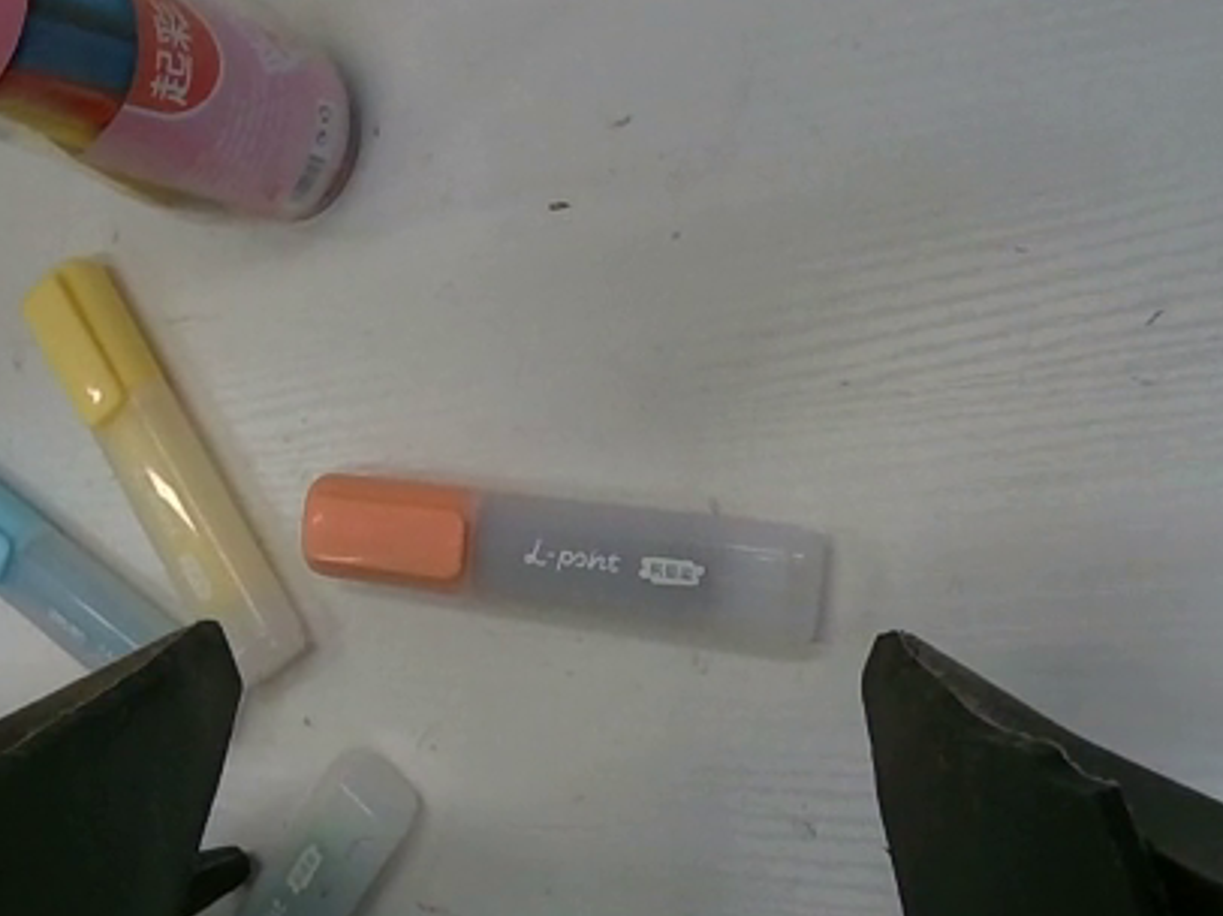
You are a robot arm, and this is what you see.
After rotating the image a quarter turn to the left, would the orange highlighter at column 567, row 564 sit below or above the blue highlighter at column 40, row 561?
above
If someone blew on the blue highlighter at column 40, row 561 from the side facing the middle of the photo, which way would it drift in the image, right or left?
left
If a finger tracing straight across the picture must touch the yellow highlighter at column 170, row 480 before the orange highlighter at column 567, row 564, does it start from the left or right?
left
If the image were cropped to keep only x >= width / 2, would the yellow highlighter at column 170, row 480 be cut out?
yes
